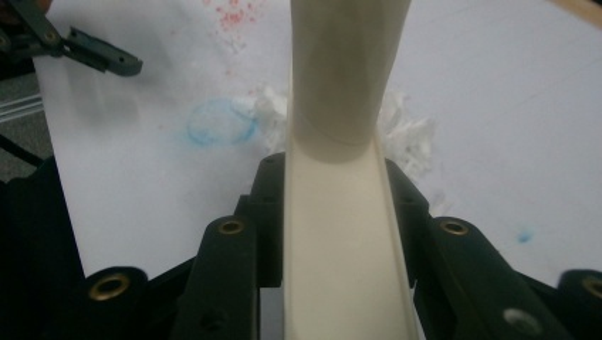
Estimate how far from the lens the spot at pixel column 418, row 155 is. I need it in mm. Looks like 216 millimetres.
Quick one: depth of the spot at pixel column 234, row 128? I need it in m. It's roughly 0.220 metres from the lens.
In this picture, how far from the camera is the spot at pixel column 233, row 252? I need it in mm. 64 millimetres or so.
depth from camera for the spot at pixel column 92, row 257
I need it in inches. 6.6 inches.
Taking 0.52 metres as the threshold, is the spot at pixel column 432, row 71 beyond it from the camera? No.
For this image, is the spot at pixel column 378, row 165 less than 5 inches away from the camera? Yes.
